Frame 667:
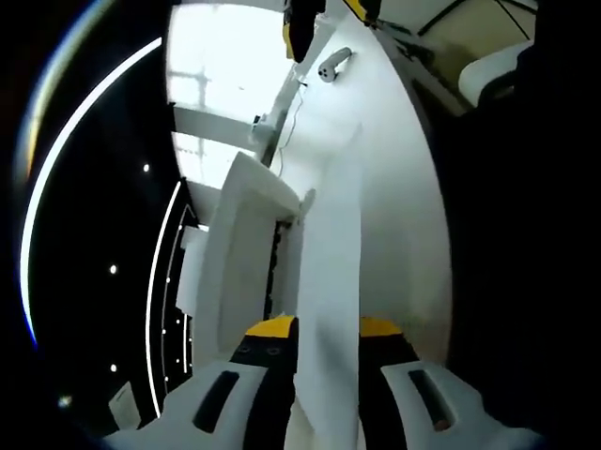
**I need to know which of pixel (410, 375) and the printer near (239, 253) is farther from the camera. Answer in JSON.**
{"value": "printer near (239, 253)"}

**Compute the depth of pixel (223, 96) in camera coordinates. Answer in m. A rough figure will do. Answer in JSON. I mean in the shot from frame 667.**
{"value_m": 2.06}

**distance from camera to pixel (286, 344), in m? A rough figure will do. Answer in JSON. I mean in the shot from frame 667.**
{"value_m": 0.08}

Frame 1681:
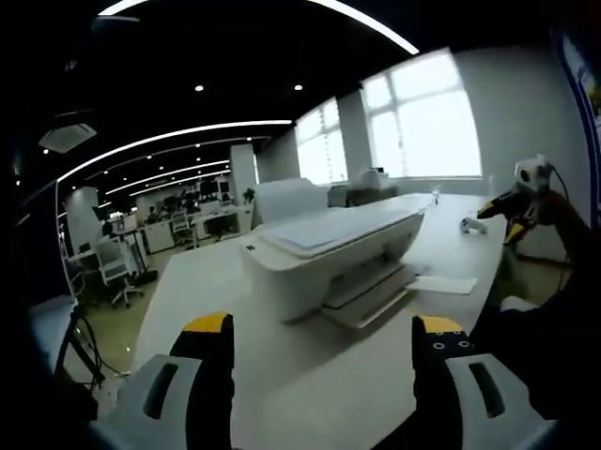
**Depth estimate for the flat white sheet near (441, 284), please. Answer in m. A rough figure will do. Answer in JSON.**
{"value_m": 0.30}

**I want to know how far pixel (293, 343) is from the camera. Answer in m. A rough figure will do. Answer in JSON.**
{"value_m": 0.28}

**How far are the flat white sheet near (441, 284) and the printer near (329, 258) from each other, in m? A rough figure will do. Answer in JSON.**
{"value_m": 0.22}

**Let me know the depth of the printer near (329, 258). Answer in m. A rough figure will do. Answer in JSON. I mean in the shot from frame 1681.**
{"value_m": 0.28}

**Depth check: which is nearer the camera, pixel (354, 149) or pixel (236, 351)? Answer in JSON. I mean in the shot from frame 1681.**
{"value": "pixel (236, 351)"}

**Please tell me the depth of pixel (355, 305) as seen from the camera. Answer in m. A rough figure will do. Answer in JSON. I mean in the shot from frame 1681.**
{"value_m": 0.34}

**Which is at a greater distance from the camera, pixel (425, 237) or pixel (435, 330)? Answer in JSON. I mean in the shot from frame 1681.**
{"value": "pixel (425, 237)"}

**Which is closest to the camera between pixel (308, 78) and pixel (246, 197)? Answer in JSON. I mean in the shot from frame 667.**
{"value": "pixel (246, 197)"}

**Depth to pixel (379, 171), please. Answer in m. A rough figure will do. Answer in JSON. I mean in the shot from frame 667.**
{"value_m": 0.18}

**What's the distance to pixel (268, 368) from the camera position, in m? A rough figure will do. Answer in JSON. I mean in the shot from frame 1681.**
{"value_m": 0.23}

